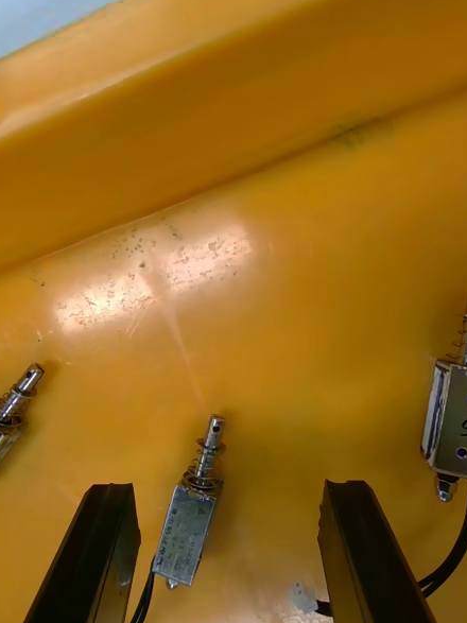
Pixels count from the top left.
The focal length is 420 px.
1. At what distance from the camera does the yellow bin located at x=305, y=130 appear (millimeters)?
116 millimeters.
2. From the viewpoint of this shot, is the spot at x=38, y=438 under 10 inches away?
Yes.
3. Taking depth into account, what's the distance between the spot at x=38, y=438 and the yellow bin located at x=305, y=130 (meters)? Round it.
0.14 meters.
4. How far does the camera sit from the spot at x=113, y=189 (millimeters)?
113 millimeters.
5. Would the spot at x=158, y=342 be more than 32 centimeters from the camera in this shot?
No.
